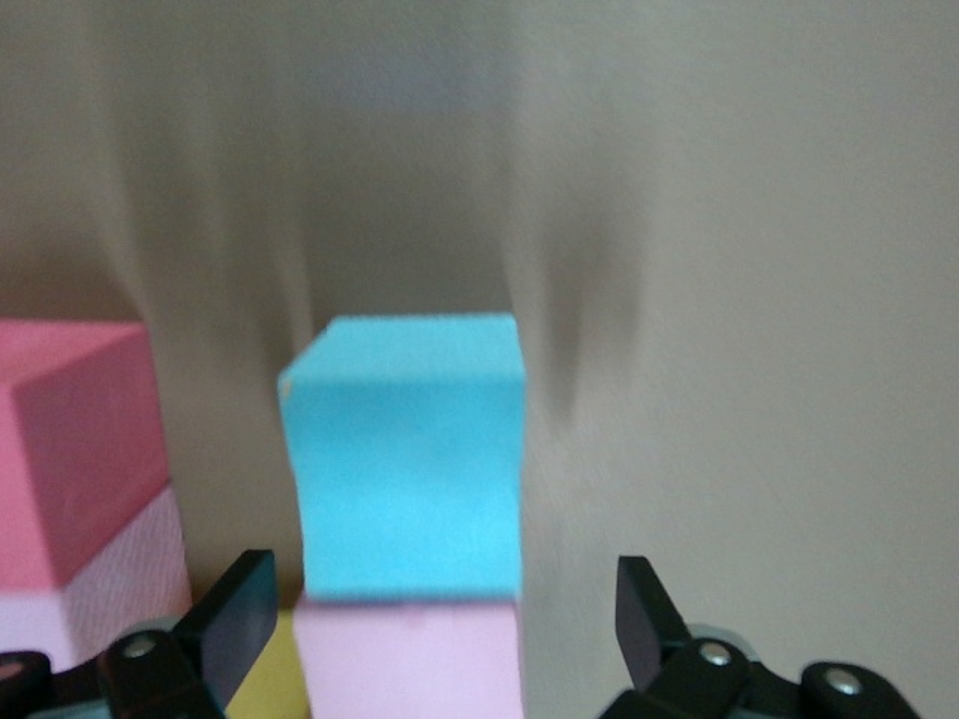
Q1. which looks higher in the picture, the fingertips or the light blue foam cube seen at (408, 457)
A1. The light blue foam cube seen at (408, 457)

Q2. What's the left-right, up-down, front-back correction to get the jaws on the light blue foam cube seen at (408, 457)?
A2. Left 8mm; up 42mm; back 22mm

